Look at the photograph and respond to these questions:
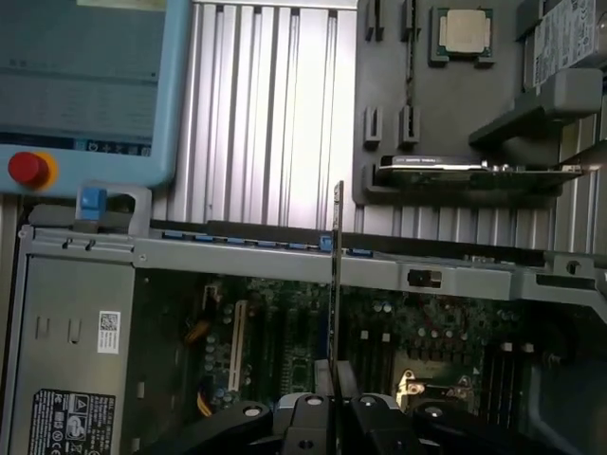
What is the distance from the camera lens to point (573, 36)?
0.300 m

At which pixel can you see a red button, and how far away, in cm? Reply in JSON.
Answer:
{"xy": [28, 169], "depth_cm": 33.8}

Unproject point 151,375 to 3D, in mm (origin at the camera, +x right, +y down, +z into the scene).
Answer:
(-109, 103, 266)

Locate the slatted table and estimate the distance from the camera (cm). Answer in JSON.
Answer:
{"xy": [266, 115], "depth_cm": 39.3}

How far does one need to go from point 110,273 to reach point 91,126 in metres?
0.207

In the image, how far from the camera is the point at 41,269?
0.226 metres

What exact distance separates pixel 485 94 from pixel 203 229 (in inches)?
12.58

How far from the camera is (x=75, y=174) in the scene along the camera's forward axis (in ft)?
1.161

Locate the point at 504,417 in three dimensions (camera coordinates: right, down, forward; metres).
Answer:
(0.198, 0.183, 0.363)

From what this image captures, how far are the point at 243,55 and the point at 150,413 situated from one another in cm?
34.6

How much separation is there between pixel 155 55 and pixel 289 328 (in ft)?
0.983

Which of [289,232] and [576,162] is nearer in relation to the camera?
[576,162]

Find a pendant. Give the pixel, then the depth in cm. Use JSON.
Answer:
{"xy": [86, 86], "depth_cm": 36.3}

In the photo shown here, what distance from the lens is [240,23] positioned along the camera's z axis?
394 mm

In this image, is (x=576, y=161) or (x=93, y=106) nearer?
(x=576, y=161)

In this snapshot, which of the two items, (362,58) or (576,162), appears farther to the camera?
(362,58)

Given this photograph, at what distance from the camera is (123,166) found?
35.4 centimetres

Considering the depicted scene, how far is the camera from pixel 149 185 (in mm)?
356

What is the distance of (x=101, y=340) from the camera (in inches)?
8.88

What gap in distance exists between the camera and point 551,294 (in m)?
0.232
